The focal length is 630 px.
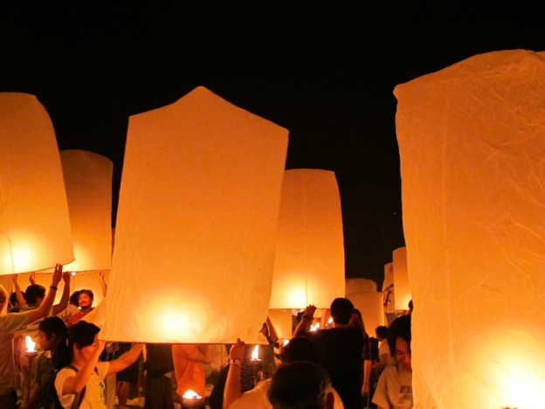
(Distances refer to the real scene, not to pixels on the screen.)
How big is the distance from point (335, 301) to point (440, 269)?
218cm

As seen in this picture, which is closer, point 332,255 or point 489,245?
point 489,245

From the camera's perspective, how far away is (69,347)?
3.38 m

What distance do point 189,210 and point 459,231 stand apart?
1.28m

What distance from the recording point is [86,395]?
3.28 m

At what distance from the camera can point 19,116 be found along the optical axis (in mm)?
4094

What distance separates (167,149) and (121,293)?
701 millimetres

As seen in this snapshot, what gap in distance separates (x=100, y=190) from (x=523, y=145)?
4.02 m

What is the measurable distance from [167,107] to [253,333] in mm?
1171

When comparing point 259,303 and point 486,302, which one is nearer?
point 486,302

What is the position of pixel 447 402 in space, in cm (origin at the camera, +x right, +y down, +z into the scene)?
(57, 65, 206)

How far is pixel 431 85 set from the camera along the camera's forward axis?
2.31 metres

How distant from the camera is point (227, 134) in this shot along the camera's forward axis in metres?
3.06

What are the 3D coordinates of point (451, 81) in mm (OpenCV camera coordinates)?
(637, -438, 2250)

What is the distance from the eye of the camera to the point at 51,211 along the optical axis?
3.93 meters

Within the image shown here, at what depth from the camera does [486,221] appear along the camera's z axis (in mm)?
2070

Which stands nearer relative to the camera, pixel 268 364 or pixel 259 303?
pixel 259 303

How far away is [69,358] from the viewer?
3.41 meters

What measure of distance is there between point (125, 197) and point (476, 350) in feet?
5.75

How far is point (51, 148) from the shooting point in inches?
164

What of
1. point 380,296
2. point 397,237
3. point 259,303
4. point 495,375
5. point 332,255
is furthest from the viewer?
point 397,237

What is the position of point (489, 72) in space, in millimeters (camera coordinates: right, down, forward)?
(746, -452, 2168)

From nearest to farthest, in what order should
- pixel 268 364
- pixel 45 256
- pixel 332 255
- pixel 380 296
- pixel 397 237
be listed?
1. pixel 45 256
2. pixel 332 255
3. pixel 268 364
4. pixel 380 296
5. pixel 397 237
